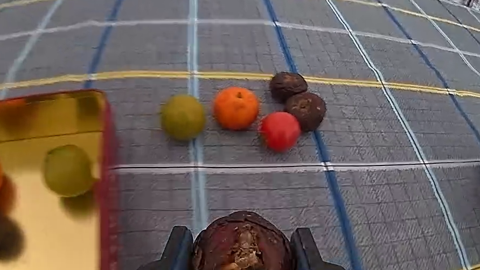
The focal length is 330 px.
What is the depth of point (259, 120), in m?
0.285
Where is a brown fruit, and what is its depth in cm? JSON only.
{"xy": [308, 107], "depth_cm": 26.9}
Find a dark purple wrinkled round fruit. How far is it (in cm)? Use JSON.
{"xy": [242, 262], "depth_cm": 9.2}
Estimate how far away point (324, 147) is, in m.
0.273
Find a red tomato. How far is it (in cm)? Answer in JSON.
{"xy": [278, 129], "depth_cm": 25.0}
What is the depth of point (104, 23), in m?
0.366
